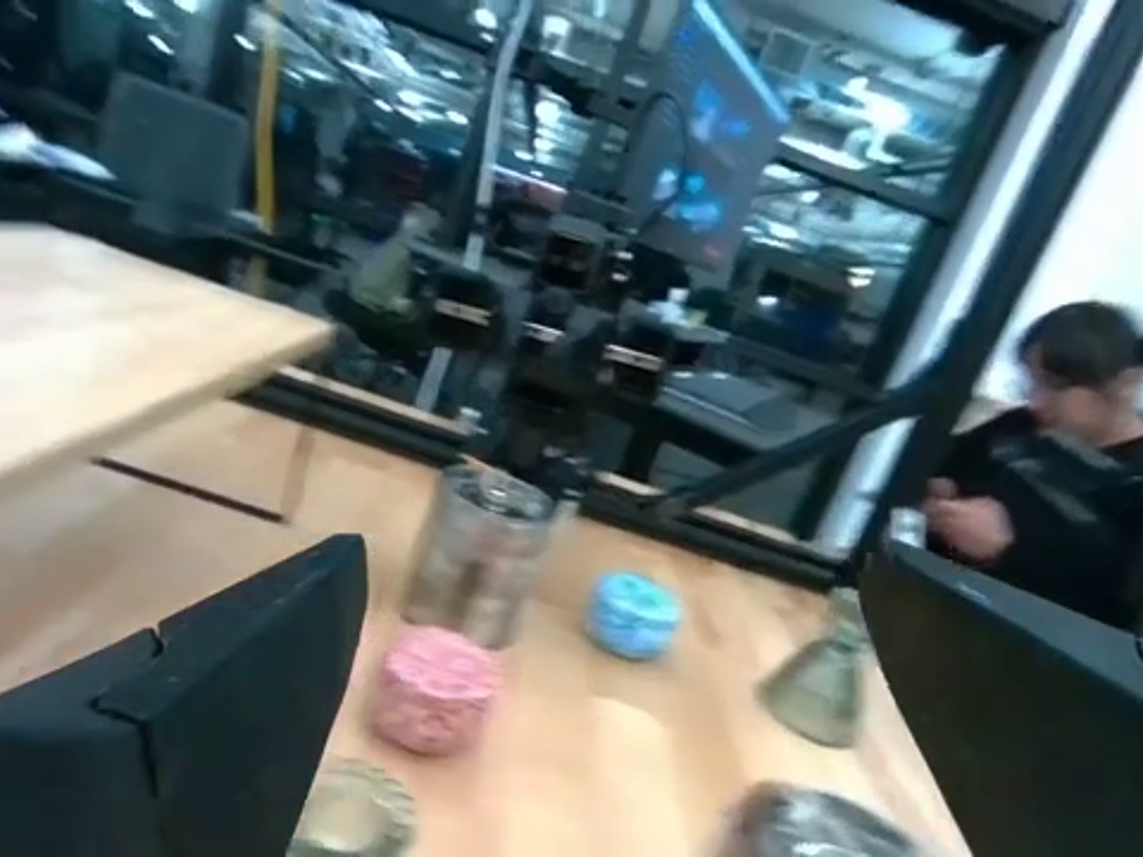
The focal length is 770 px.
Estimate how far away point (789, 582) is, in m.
0.782
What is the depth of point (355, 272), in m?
3.348
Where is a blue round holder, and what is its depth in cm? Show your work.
Pixel: (636, 608)
Opposite edges: (590, 600), (672, 633)
Span in pixels = √((672 − 590)² + (633 − 600)²) = 88 px
Real span ≈ 5.9 cm
Depth = focal length × real span / span in pixels = 770 × 5.9 / 88 = 51.6 cm
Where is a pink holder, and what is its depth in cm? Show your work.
Pixel: (441, 674)
Opposite edges: (411, 751), (456, 633)
Span in pixels = √((456 − 411)² + (751 − 633)²) = 126 px
Real span ≈ 6.2 cm
Depth = focal length × real span / span in pixels = 770 × 6.2 / 126 = 37.9 cm
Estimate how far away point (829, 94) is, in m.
3.630
